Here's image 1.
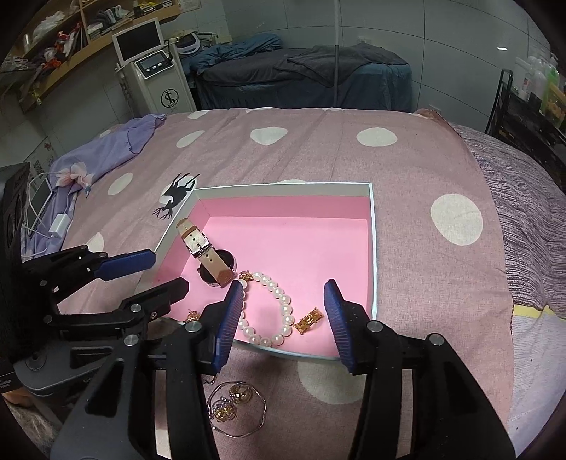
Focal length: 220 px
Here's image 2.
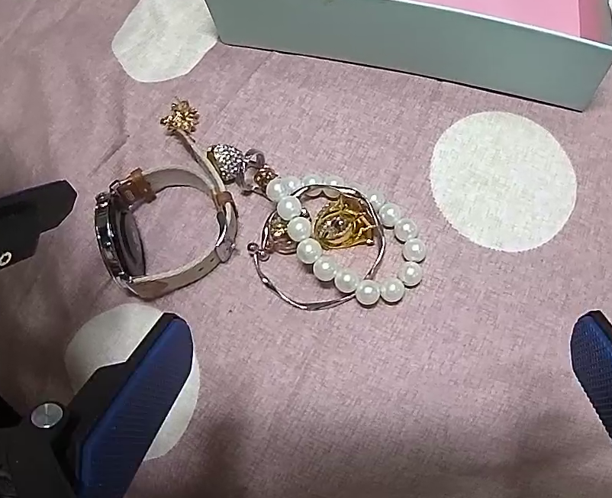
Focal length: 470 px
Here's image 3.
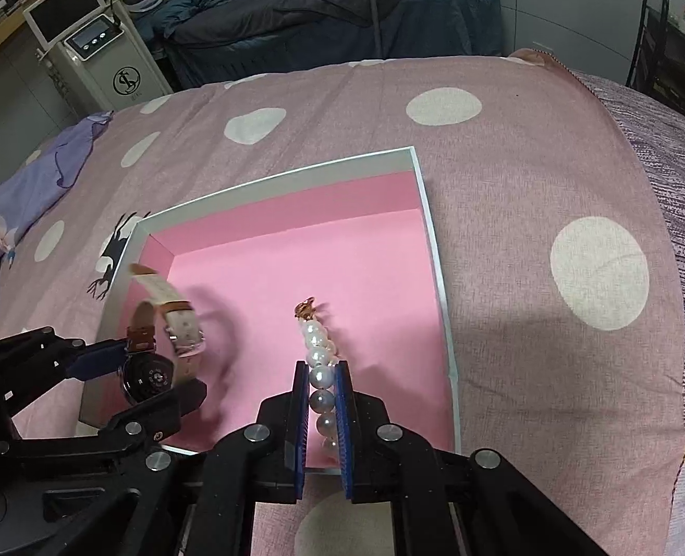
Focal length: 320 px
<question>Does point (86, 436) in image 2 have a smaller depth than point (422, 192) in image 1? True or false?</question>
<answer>True.</answer>
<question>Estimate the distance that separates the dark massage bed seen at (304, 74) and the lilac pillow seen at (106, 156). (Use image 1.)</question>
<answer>74.9 centimetres.</answer>
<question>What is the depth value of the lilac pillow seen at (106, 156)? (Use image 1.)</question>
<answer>43.6 centimetres.</answer>
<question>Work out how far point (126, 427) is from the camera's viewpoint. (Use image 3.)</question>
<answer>8.6 centimetres.</answer>
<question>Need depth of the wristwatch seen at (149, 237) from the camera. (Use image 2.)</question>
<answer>21.3 centimetres.</answer>
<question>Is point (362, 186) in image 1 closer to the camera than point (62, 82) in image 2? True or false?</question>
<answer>True.</answer>
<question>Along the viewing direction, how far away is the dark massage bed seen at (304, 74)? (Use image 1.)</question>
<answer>69.2 centimetres.</answer>
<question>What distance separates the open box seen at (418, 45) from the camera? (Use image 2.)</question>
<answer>19.6 centimetres.</answer>
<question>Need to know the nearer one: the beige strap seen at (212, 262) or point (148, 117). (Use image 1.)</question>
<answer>The beige strap seen at (212, 262).</answer>
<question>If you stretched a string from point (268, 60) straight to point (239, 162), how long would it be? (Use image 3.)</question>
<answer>84.6 centimetres.</answer>
